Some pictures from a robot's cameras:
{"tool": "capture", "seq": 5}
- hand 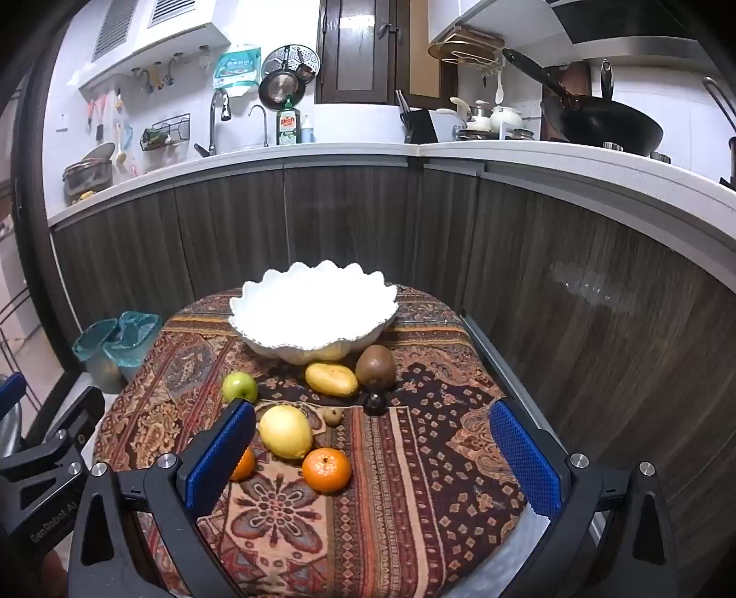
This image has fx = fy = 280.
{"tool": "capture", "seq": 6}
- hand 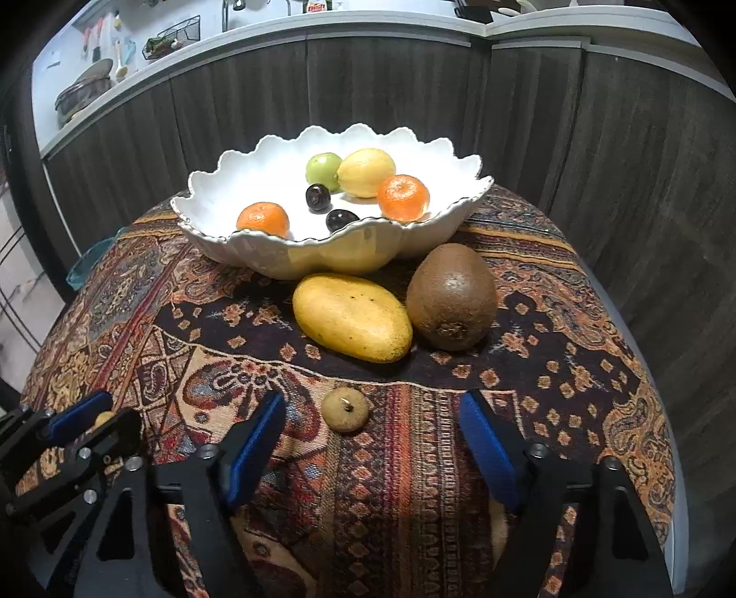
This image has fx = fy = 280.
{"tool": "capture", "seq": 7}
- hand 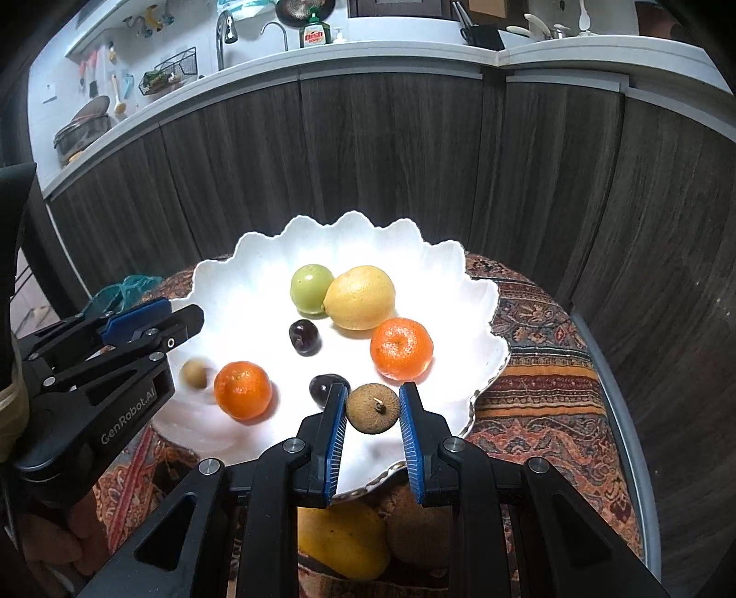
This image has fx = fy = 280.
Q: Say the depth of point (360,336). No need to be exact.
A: 10 in.
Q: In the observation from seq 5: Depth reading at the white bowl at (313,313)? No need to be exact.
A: 21 in.
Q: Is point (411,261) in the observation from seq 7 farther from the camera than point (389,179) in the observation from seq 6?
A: Yes.
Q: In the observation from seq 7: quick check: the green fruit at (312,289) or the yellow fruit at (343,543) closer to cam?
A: The yellow fruit.
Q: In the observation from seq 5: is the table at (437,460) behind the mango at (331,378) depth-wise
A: No.
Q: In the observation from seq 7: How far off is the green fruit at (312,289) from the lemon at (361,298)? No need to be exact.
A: 2 in.
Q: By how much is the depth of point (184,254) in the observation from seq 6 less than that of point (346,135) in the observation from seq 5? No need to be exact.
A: 38 in.
